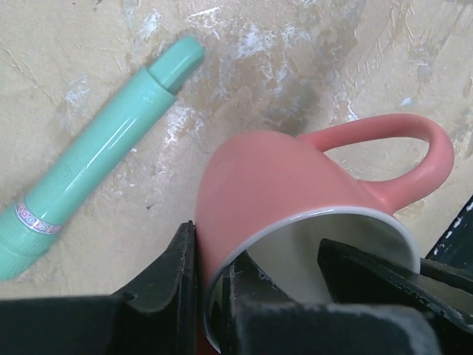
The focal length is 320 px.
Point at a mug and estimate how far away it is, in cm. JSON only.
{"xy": [280, 200], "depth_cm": 10.1}
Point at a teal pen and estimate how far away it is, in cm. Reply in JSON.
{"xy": [18, 238], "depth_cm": 22.7}
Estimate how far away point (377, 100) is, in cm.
24.8
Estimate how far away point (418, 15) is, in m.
0.227
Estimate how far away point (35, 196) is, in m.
0.224
